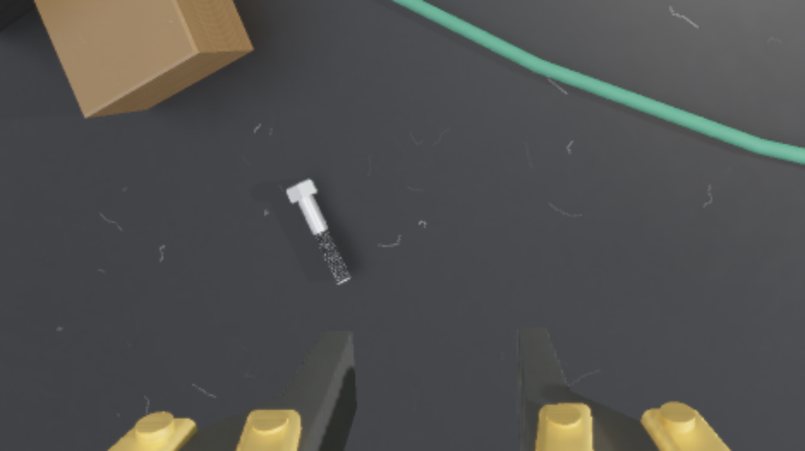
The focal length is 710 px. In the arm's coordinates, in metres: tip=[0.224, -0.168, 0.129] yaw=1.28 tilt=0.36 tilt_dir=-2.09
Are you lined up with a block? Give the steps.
Block: at (139, 12)
Where the gripper would land: (580, 209)
Error right in the picture ~ -0.146 m
Error up in the picture ~ 0.066 m
Picture right, in the arm's axes = (cos(yaw), sin(yaw)) = (cos(1.28), sin(1.28)) = (0.287, 0.958)
Picture up, in the arm's axes = (-sin(yaw), cos(yaw)) = (-0.958, 0.287)
Move = error right * picture right + error up * picture up = -0.146 * (0.287, 0.958) + 0.066 * (-0.958, 0.287) = (-0.105, -0.121) m
Target = tip + move = (0.224, -0.168) + (-0.105, -0.121) = (0.119, -0.289) m
Distance to move = sqrt((-0.105)**2 + (-0.121)**2) = 0.160 m
Lined up (within 0.02 m)? 0.160 >= 0.02, so no
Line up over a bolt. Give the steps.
Bolt: at (318, 227)
Where the gripper would land: (580, 209)
Error right in the picture ~ -0.096 m
Error up in the picture ~ -0.012 m
Picture right, in the arm's axes = (cos(yaw), sin(yaw)) = (cos(1.28), sin(1.28)) = (0.287, 0.958)
Picture up, in the arm's axes = (-sin(yaw), cos(yaw)) = (-0.958, 0.287)
Move = error right * picture right + error up * picture up = -0.096 * (0.287, 0.958) + (-0.012) * (-0.958, 0.287) = (-0.016, -0.095) m
Target = tip + move = (0.224, -0.168) + (-0.016, -0.095) = (0.208, -0.263) m
Distance to move = sqrt((-0.016)**2 + (-0.095)**2) = 0.096 m
Already lined up (within 0.02 m)? 0.096 >= 0.02, so no
